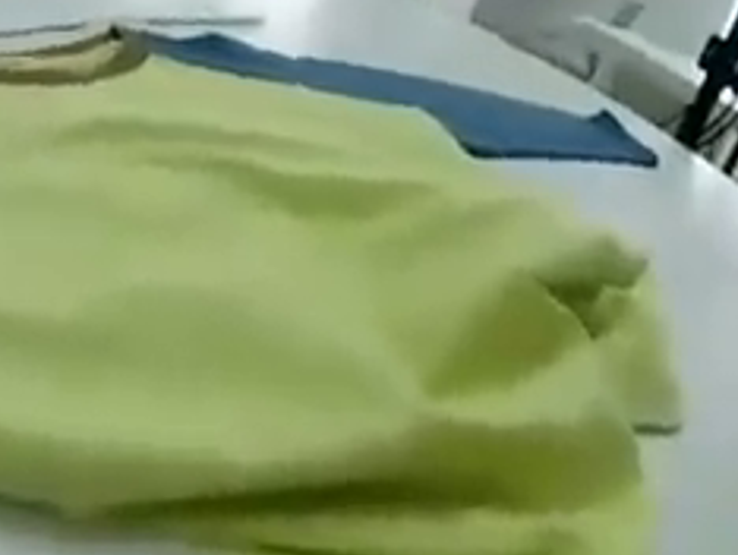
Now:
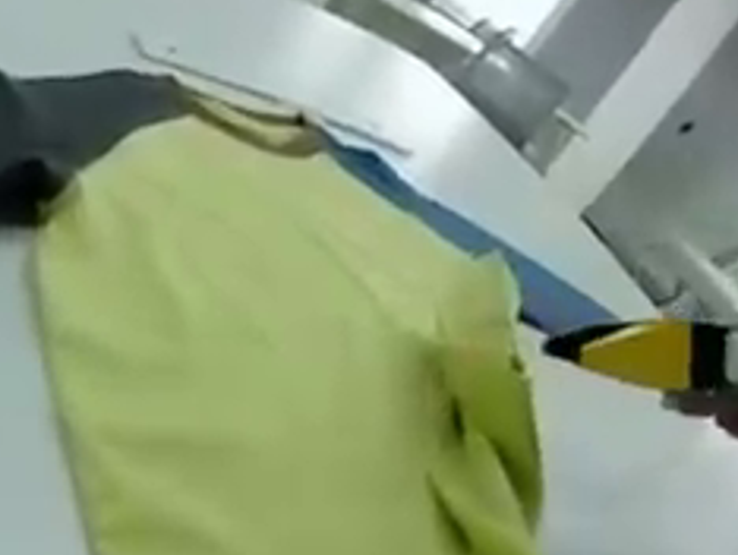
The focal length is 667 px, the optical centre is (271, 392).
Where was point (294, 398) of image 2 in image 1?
[201, 407]
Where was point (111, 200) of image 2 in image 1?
out of view
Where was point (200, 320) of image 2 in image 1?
[28, 352]
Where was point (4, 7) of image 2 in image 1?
out of view
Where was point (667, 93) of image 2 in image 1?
out of view
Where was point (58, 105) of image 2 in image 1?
out of view
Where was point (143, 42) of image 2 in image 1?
out of view
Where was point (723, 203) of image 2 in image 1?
out of view
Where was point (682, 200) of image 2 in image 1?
out of view
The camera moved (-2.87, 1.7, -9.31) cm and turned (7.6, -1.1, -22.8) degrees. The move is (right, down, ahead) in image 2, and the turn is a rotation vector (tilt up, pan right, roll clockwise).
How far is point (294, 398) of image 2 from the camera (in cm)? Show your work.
Match in image 1: (201, 407)
Lens distortion: small
Corrected for the turn = (201, 407) rotated by (-7.6, 1.1, 22.8) degrees = (195, 468)
Disparity in x = 195 - 294 = -99 px
Pixels from centre = 195 - 271 = -76 px
Depth = (focal length * move right - pixels from centre * move ahead) / disparity = (667 * (-2.87) - (-76) * (-9.31)) / (-99) = (-1914.29 - 707.56) / (-99) = -2621.85 / (-99) = 26.5 cm
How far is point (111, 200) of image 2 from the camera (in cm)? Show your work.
Match in image 1: out of view, so can't triangulate
Depth by eye: about 29.2 cm
